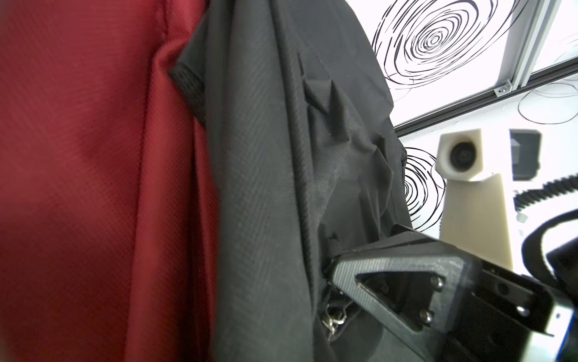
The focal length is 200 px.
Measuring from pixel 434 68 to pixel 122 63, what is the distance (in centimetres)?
72.1

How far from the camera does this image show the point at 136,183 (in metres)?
0.07

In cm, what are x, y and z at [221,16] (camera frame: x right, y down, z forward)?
(-2.1, -4.8, 6.3)

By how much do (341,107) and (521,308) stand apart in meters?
0.14

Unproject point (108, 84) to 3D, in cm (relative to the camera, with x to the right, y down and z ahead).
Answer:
(-5.4, -2.7, 6.0)

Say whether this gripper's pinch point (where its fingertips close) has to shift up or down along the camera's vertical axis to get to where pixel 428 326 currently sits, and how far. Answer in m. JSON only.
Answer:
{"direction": "down", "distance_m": 0.034}

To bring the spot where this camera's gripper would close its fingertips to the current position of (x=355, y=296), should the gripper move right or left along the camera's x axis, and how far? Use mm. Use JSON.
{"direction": "right", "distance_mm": 44}

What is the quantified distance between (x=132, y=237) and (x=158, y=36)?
64mm

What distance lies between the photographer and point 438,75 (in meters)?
0.58

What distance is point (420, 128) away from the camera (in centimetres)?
73.3

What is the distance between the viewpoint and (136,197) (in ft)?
0.21

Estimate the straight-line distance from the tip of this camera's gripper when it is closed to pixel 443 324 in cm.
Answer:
10.6

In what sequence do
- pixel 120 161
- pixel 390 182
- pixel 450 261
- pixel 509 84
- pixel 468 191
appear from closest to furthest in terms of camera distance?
1. pixel 120 161
2. pixel 450 261
3. pixel 468 191
4. pixel 390 182
5. pixel 509 84

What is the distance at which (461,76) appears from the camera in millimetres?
584

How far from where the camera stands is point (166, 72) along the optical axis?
6.4 cm

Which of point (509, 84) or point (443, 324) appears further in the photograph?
point (509, 84)

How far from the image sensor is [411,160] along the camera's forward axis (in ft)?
2.51

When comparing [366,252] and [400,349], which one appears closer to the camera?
[366,252]

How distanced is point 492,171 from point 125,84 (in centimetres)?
19.8

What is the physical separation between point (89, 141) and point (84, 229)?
0.02 metres

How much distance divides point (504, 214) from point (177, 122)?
0.628ft

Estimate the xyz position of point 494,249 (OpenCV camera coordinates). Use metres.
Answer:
(0.137, 0.042, 0.134)

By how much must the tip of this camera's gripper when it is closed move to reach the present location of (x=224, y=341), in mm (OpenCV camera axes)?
(-14, -18, -51)

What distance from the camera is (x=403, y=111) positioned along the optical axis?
27.50 inches

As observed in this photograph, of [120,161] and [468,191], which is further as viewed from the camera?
[468,191]

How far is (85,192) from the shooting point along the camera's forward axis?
0.188ft

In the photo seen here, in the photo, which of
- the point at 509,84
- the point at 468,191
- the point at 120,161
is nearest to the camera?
the point at 120,161
